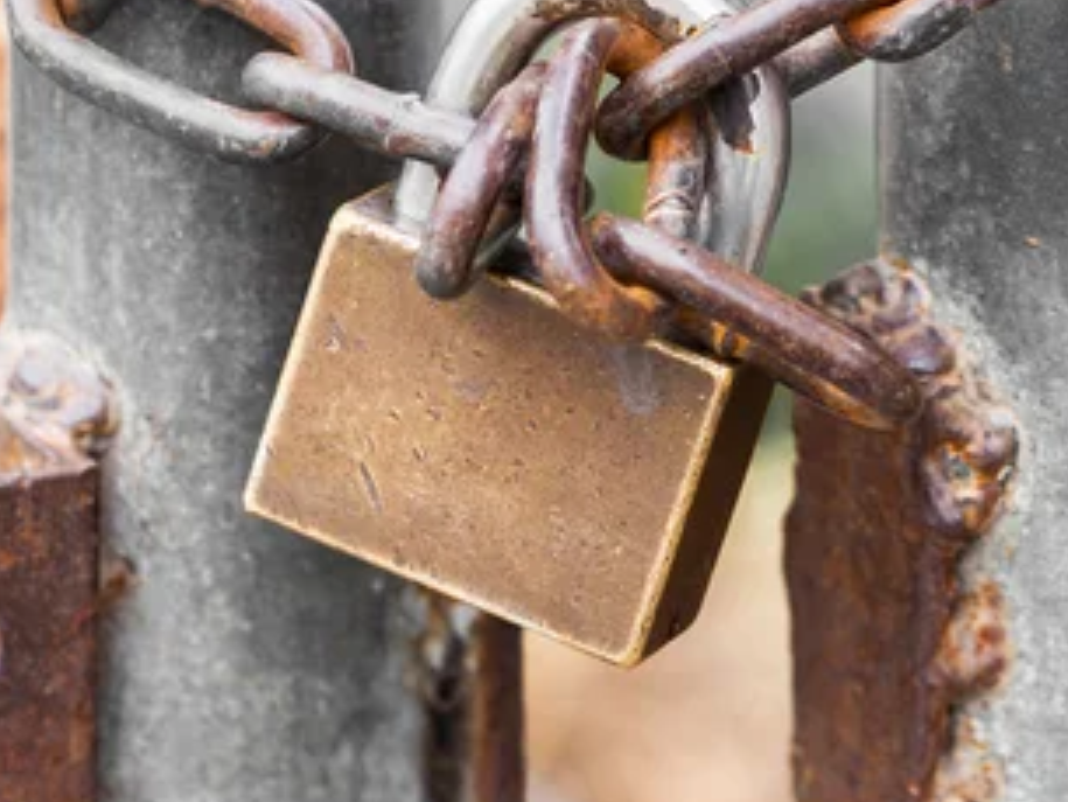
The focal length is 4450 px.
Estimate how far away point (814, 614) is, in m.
0.578
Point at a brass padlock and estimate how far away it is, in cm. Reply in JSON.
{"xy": [519, 379], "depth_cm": 53.2}
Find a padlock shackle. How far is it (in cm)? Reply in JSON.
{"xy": [649, 5], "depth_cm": 52.3}
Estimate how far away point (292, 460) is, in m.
0.549
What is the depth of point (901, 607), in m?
0.556
